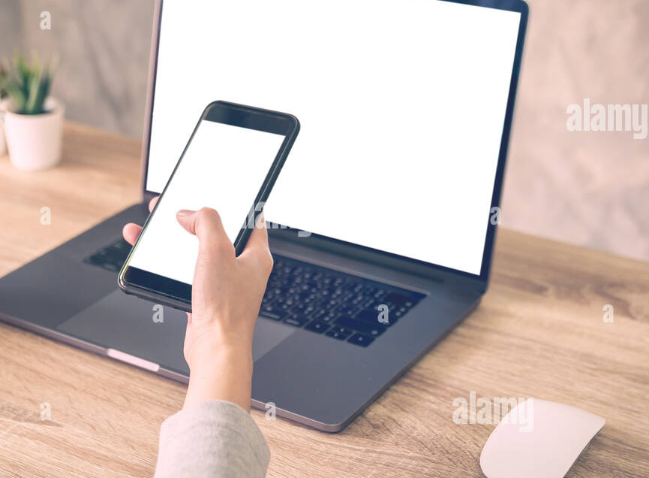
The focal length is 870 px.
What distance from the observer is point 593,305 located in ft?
3.41

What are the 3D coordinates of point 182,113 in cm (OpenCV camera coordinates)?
(-18, -16, 110)

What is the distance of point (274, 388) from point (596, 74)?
1.34 m

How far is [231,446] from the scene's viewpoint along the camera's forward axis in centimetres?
61

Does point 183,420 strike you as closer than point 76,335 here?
Yes

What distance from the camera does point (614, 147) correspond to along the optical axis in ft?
6.32

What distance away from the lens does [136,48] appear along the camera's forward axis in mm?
2343

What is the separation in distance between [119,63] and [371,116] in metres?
1.55

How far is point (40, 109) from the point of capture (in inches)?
51.8

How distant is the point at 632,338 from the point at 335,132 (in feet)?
1.32

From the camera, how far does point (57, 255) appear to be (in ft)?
3.41

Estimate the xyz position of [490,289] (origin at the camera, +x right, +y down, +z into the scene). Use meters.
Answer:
(0.20, 0.06, 1.06)

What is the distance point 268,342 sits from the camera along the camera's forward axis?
89 centimetres

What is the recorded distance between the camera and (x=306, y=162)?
41.0 inches

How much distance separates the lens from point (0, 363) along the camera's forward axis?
33.9 inches

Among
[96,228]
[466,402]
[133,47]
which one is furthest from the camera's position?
[133,47]

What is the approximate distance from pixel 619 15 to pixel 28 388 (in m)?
1.46

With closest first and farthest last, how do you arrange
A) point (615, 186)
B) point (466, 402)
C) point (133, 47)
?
point (466, 402) < point (615, 186) < point (133, 47)

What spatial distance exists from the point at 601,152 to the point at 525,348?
3.66 feet

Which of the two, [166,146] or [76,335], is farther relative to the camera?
[166,146]

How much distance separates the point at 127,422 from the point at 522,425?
0.36 metres

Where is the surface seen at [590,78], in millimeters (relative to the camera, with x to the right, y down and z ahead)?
(564, -341, 1901)
